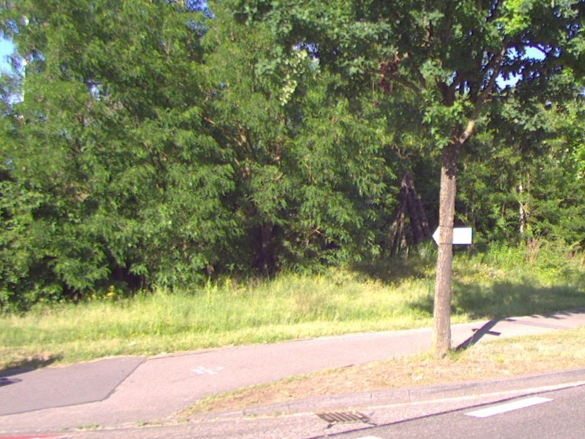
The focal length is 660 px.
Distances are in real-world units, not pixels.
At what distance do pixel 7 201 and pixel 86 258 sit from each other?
2.05 metres

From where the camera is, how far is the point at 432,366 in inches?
338

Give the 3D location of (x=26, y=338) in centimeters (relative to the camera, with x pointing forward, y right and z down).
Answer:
(1111, -437, 190)

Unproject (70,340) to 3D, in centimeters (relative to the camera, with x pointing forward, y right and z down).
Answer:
(1125, -371, 196)

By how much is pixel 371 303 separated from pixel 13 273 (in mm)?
8148

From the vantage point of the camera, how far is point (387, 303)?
16.1 metres

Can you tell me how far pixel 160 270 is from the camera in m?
16.4

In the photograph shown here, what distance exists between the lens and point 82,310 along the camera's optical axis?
14.2 meters

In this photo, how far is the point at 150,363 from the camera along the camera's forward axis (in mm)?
9489

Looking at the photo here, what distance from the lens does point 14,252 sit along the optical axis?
14.3 meters

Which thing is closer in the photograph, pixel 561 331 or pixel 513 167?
pixel 561 331

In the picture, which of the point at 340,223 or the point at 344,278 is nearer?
the point at 340,223

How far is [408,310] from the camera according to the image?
15653 mm

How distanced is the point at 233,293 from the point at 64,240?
422 cm

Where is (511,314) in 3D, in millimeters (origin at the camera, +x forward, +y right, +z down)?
(15335, 5227, 2181)

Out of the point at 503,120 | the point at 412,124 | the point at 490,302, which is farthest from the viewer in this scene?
the point at 490,302

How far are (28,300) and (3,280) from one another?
64cm

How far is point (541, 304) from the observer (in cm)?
1732

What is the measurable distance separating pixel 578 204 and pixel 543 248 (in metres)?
3.35

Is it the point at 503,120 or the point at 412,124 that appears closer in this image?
the point at 503,120

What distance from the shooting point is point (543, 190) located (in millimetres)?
31329

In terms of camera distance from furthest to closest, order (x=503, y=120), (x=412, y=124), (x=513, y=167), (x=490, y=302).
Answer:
(x=513, y=167), (x=490, y=302), (x=412, y=124), (x=503, y=120)

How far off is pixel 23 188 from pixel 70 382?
28.5ft
